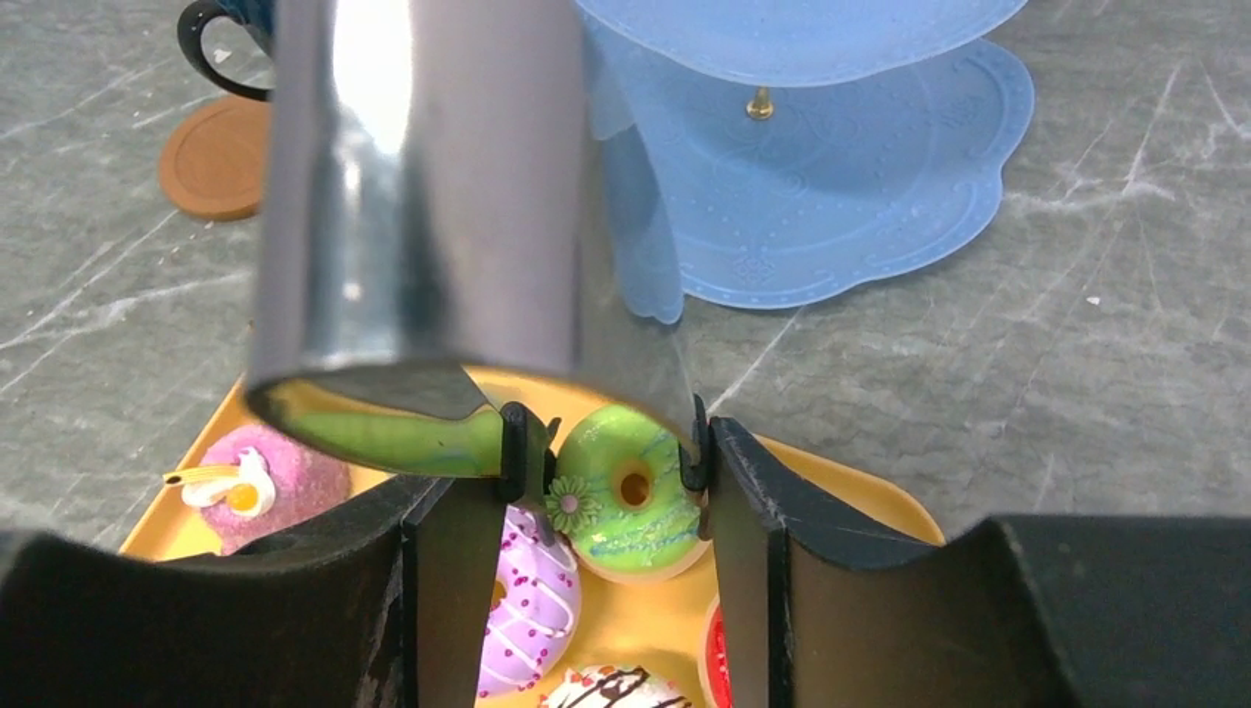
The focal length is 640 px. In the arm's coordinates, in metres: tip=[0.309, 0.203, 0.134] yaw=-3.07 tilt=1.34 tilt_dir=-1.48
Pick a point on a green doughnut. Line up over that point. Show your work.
Green doughnut: pixel (636, 539)
Going straight down, the gripper lands at: (612, 431)
Gap right in the picture ≈ 0.005 m
Gap up in the picture ≈ -0.024 m
Picture right, in the arm's axes = (cos(yaw), sin(yaw)) = (cos(-3.07), sin(-3.07)) = (-0.997, -0.072)
Picture up, in the arm's axes = (-sin(yaw), cos(yaw)) = (0.072, -0.997)
Move = gap right × picture right + gap up × picture up = 0.005 × (-0.997, -0.072) + (-0.024) × (0.072, -0.997) = (-0.007, 0.024) m
Target = tip + move = (0.309, 0.203) + (-0.007, 0.024) = (0.302, 0.227) m
Length of the move = √((-0.007)² + 0.024²) = 0.025 m
Lined up already (within 0.02 m)? 0.025 ≥ 0.02, so no
